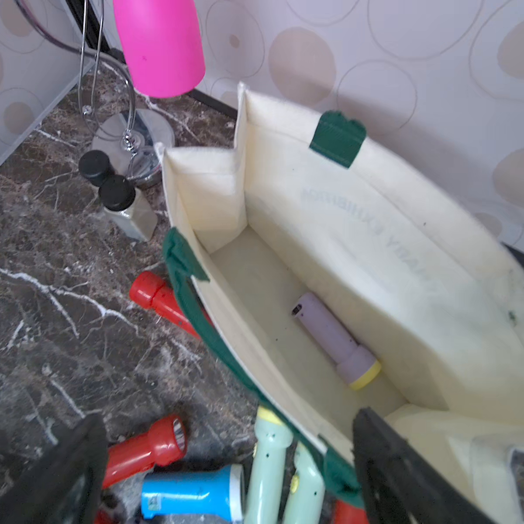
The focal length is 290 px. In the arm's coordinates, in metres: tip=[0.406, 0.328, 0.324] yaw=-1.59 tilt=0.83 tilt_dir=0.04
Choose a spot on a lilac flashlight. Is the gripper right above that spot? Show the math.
Lilac flashlight: pixel (357, 364)
Going straight down, the gripper lands at: (244, 391)
Gap right in the picture ≈ 0.135 m
Gap up in the picture ≈ 0.031 m
Picture right, in the arm's axes = (cos(yaw), sin(yaw)) = (cos(-1.59), sin(-1.59)) = (-0.019, -1.000)
Picture up, in the arm's axes = (-sin(yaw), cos(yaw)) = (1.000, -0.019)
Move = gap right × picture right + gap up × picture up = 0.135 × (-0.019, -1.000) + 0.031 × (1.000, -0.019) = (0.028, -0.136) m
New position = tip + move = (0.406, 0.328) + (0.028, -0.136) = (0.434, 0.192) m
Length of the move = √(0.028² + (-0.136)²) = 0.139 m
Lined up (within 0.02 m)? 0.139 ≥ 0.02, so no
